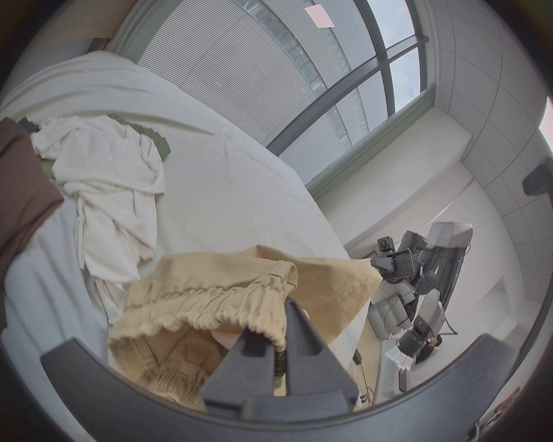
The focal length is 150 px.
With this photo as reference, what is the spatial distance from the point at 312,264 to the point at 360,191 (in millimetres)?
2091

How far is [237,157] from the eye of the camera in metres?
0.578

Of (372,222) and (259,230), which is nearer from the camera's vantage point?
(259,230)

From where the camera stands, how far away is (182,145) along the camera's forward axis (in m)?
0.338

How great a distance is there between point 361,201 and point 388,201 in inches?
14.53

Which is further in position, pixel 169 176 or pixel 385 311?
pixel 385 311

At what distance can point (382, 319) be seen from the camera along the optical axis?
162.8 cm

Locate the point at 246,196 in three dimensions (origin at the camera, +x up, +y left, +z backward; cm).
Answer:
(7.4, 8.8, -44.5)

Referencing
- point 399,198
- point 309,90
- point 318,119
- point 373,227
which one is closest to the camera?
point 309,90

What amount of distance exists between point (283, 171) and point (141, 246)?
1.080 metres

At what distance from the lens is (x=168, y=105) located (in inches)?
15.13

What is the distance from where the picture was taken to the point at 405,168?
61.44 inches

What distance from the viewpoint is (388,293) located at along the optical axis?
1.878 metres

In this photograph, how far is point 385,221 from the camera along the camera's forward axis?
1918 mm

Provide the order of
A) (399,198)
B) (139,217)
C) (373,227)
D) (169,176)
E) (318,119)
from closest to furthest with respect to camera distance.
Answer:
(139,217), (169,176), (318,119), (399,198), (373,227)

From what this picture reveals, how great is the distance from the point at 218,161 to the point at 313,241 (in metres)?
0.498

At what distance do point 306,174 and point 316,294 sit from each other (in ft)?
6.115

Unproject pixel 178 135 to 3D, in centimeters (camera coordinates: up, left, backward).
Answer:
(24.3, 27.9, -34.2)

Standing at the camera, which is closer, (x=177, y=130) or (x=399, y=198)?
(x=177, y=130)

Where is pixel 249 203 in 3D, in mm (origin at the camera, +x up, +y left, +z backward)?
(51, 76, -432)

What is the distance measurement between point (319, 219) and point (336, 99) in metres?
1.145

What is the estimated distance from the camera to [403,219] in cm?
202.1

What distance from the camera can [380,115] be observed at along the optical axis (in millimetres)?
1450
